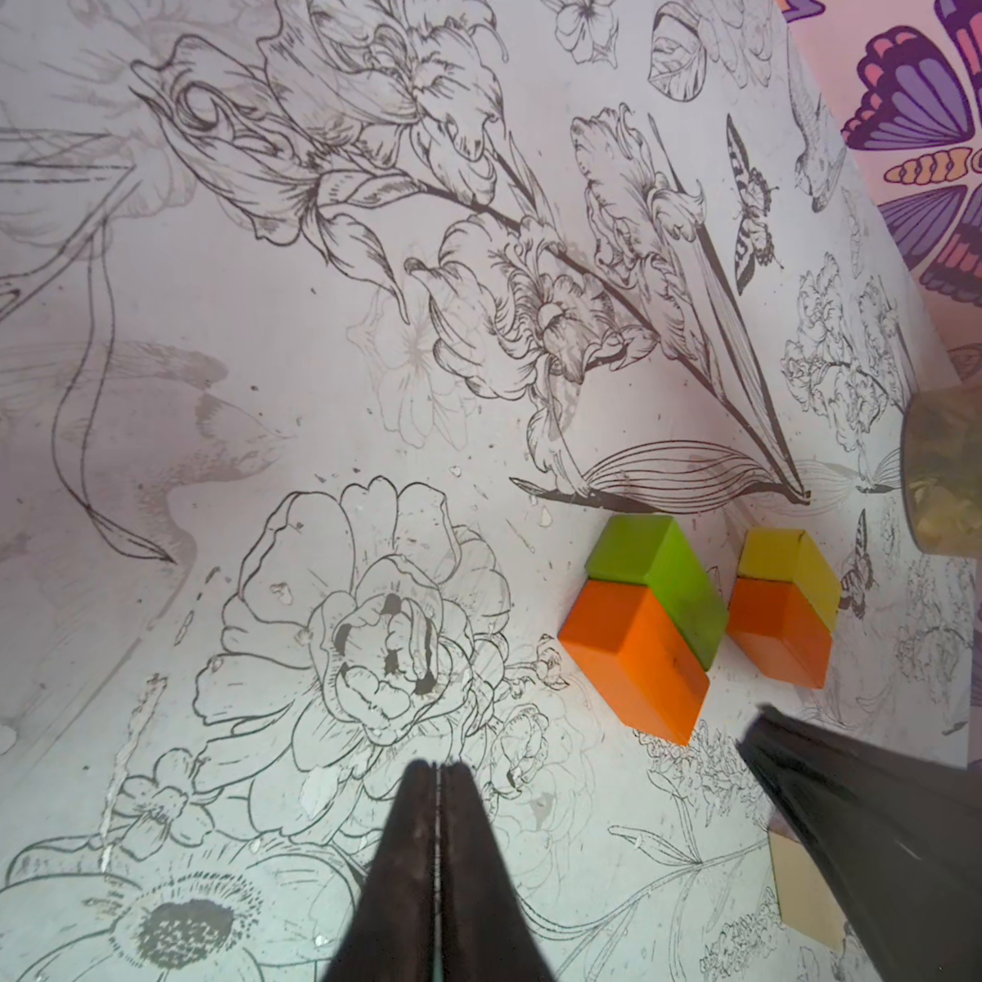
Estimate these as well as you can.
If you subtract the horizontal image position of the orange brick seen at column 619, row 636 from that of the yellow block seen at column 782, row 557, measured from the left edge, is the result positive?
yes
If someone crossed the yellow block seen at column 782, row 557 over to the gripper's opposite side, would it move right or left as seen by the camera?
left
